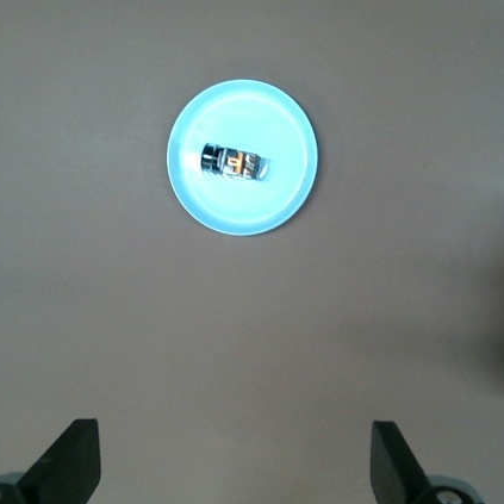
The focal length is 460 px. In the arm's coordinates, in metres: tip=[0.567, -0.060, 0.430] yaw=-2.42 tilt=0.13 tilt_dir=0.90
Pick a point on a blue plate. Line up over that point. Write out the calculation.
Blue plate: pixel (243, 207)
Going straight down, the gripper lands at: (299, 283)
Offset right in the image ≈ -0.069 m
Offset up in the image ≈ 0.096 m
Image right, in the arm's axes = (cos(yaw), sin(yaw)) = (cos(-2.42), sin(-2.42)) = (-0.751, -0.661)
Image up, in the arm's axes = (-sin(yaw), cos(yaw)) = (0.661, -0.751)
Move = offset right * image right + offset up * image up = -0.069 * (-0.751, -0.661) + 0.096 * (0.661, -0.751) = (0.115, -0.026) m
Goal = tip + move = (0.567, -0.060) + (0.115, -0.026) = (0.682, -0.086) m
Distance to move = sqrt(0.115^2 + (-0.026)^2) = 0.118 m
Already lined up (within 0.02 m)? 0.118 >= 0.02, so no
